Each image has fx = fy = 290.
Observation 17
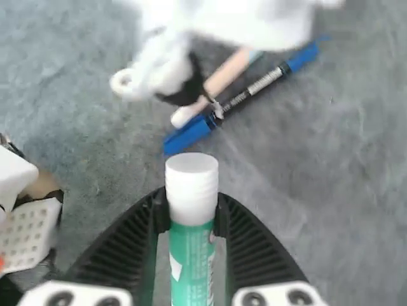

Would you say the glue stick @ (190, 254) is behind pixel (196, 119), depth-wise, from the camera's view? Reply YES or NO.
NO.

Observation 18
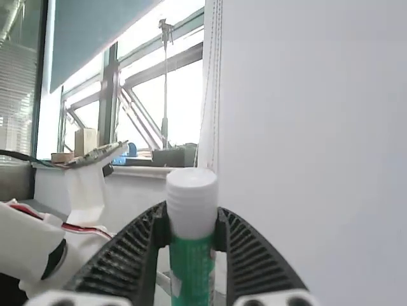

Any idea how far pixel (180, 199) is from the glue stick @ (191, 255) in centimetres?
2.5 cm.

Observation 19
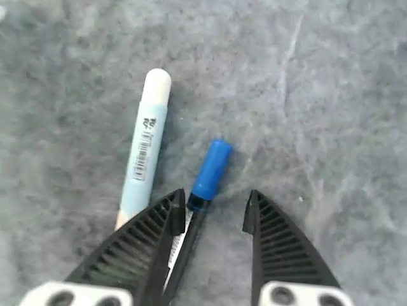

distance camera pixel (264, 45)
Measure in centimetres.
12.9 cm.

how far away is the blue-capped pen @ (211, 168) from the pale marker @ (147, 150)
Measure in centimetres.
2.9 cm.

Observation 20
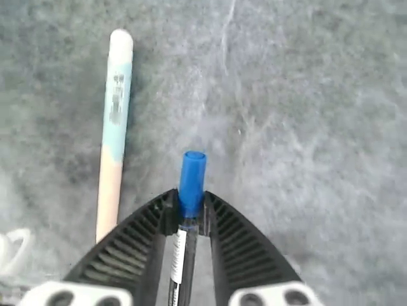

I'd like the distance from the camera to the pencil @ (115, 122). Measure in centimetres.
15.7 cm.

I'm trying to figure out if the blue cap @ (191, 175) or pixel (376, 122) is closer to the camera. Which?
The blue cap @ (191, 175).

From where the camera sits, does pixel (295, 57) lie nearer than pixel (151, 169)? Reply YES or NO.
YES.

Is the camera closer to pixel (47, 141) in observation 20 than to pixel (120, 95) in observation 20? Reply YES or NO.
NO.

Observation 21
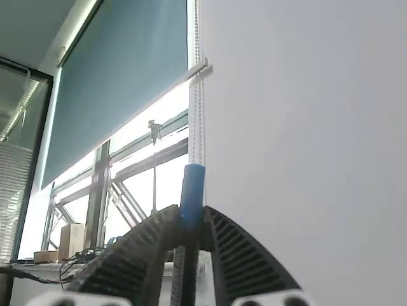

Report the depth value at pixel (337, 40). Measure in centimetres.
54.6 cm.

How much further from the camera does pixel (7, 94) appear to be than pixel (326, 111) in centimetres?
189.1 cm.

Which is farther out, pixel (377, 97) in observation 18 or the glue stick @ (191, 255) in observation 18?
Pixel (377, 97) in observation 18.

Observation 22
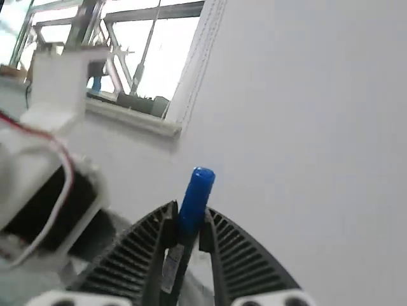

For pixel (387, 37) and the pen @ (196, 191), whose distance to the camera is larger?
Pixel (387, 37).

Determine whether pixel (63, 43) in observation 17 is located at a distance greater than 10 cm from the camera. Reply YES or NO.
YES.

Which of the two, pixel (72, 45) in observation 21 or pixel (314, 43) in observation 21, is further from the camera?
Pixel (72, 45) in observation 21.

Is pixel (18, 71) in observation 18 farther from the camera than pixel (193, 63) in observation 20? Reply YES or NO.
YES.

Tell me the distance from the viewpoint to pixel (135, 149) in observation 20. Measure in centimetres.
17.5 cm.

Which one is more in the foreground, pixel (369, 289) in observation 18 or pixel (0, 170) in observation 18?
Pixel (369, 289) in observation 18.

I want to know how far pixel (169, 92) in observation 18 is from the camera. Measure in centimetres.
113.9 cm.

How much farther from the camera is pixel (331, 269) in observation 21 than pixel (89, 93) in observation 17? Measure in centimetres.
20.8 cm.

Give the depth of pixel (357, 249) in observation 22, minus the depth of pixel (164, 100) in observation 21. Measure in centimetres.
-67.7 cm.

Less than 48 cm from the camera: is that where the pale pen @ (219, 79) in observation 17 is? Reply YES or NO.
YES.

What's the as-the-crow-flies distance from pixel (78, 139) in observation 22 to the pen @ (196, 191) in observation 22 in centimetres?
77.8 cm.

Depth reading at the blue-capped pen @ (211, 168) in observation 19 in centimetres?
12.3 cm.

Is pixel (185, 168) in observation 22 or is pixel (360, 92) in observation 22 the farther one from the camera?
Pixel (185, 168) in observation 22.

